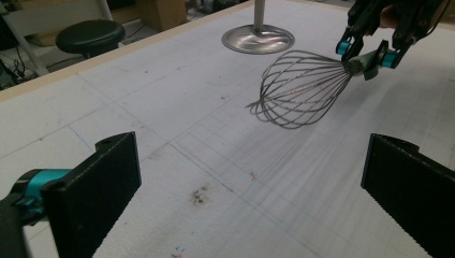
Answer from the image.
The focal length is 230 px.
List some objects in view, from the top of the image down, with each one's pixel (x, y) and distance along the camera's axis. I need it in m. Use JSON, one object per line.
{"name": "round metal stand base", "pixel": [244, 39], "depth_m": 0.476}
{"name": "black round stool", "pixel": [89, 39], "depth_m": 1.058}

